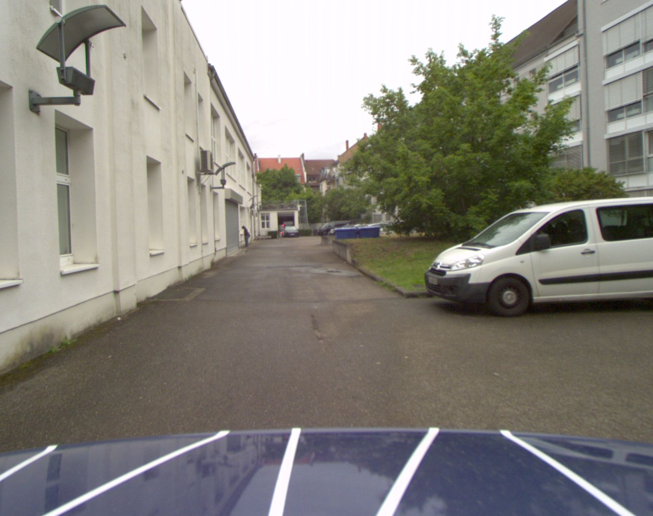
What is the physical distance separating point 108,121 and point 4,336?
13.5 ft

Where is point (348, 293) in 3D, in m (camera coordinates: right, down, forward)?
(0.47, 0.87, 10.44)

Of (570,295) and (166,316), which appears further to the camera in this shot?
(166,316)

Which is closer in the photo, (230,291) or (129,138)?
(129,138)

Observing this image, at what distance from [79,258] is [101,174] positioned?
57.8 inches

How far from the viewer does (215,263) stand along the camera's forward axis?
17.9 metres

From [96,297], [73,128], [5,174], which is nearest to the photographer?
[5,174]

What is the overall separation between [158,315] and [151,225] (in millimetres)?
3040

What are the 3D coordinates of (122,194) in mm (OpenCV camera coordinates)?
(-3910, -1197, 7368)

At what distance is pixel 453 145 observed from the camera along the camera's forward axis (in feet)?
51.1

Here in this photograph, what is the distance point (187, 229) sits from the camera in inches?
491

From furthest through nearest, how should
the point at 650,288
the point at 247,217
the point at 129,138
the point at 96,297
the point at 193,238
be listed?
the point at 247,217
the point at 193,238
the point at 129,138
the point at 650,288
the point at 96,297

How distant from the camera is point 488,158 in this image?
1441cm

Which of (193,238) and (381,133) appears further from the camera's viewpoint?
(381,133)

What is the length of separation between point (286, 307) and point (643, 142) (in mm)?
22780

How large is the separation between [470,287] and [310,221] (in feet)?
205

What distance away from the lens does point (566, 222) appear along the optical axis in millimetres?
7017

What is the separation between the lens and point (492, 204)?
50.4 feet

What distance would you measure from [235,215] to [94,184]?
1955 cm

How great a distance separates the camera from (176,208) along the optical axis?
11389mm

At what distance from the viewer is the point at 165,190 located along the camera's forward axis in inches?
410

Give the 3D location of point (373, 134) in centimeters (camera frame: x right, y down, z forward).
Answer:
(203, -571, 1858)

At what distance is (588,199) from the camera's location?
21563mm
